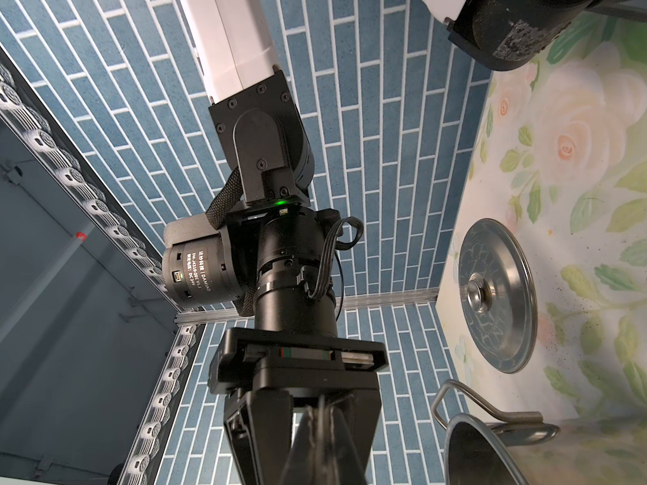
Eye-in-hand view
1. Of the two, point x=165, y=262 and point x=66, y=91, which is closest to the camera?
Point x=165, y=262.
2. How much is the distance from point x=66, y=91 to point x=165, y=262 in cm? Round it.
Around 55 cm.
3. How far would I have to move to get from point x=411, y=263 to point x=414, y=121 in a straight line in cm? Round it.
Around 39 cm.
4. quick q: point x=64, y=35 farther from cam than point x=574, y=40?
Yes.
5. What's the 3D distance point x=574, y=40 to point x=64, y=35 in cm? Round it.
Around 72 cm.
